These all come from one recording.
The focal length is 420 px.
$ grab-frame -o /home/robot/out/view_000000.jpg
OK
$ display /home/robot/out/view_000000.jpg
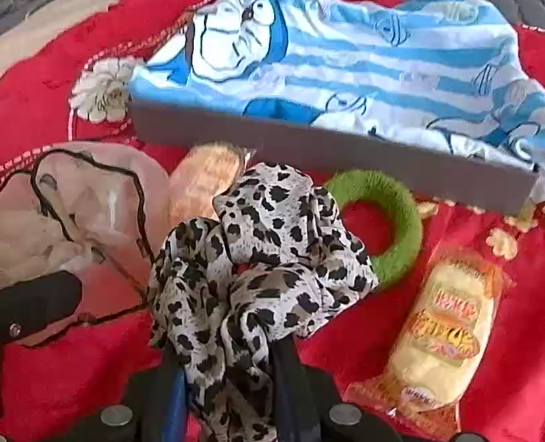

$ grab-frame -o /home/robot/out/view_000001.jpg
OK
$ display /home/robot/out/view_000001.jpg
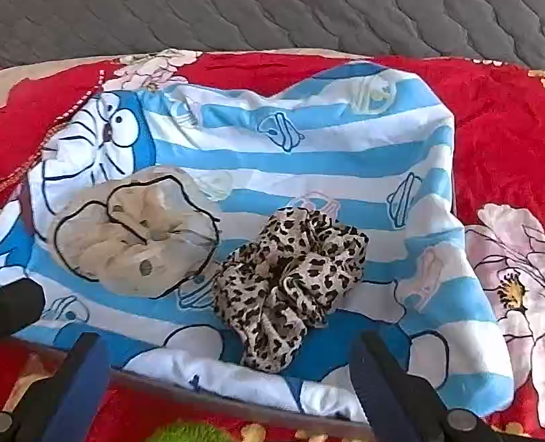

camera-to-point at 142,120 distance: 34.5 cm
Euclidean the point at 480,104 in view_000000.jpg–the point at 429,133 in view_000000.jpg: 12.7 cm
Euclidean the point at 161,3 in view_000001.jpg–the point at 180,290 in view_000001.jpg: 43.4 cm
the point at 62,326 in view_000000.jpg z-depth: 13.8 cm
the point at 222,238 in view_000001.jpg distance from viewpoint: 27.6 cm
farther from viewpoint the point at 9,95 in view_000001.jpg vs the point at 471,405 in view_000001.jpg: The point at 9,95 in view_000001.jpg
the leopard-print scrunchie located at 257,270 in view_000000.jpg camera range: 11.5 cm
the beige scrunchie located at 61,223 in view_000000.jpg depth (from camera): 14.4 cm
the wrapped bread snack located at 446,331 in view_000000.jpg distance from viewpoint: 17.2 cm
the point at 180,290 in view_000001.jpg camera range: 25.5 cm
